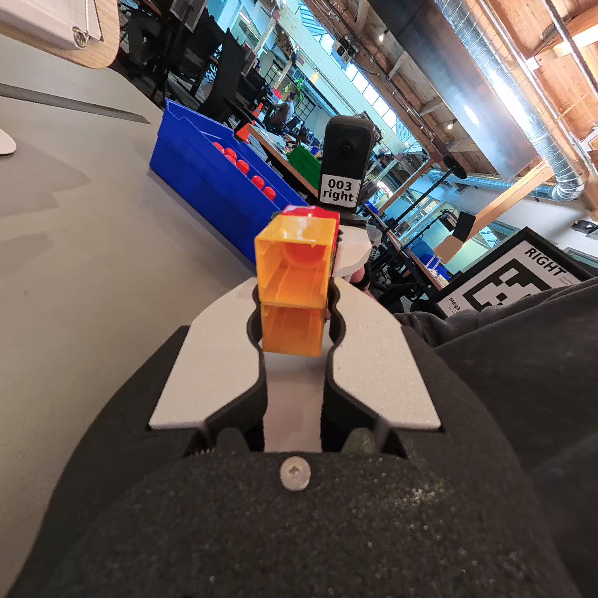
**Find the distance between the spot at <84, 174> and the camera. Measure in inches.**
11.7

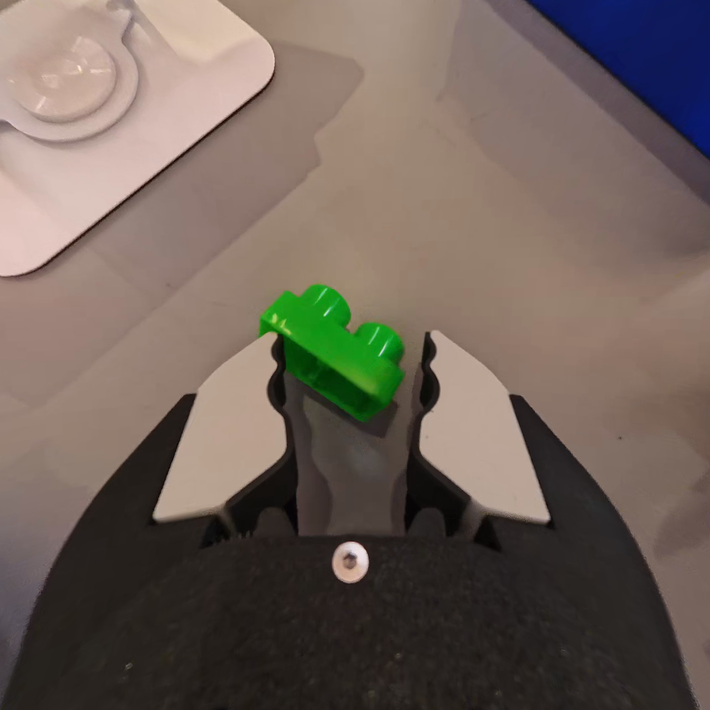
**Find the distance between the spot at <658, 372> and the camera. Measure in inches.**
6.5

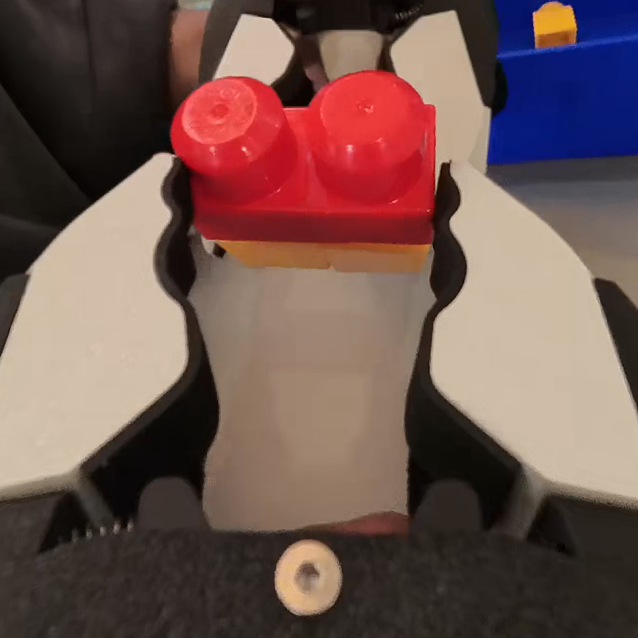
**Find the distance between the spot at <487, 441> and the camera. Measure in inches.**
2.8

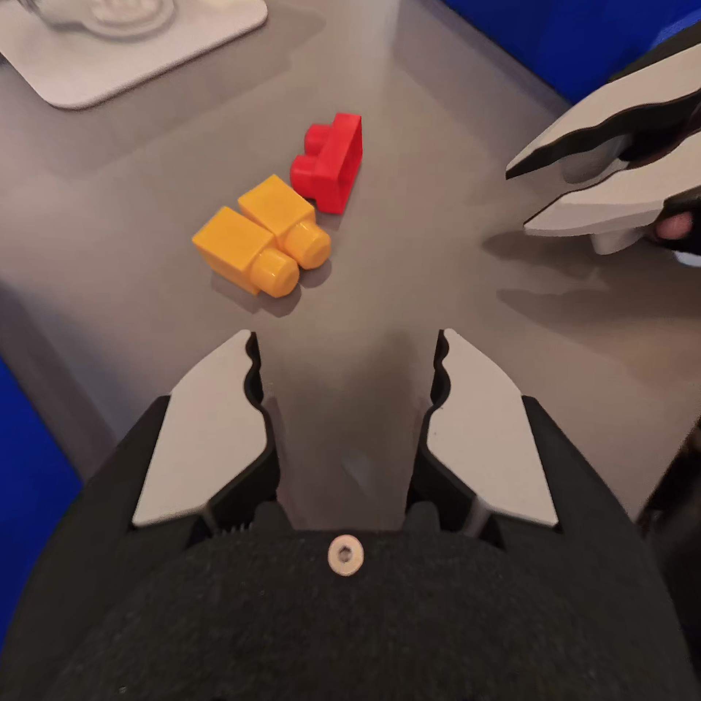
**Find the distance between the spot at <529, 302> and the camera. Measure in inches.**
8.1

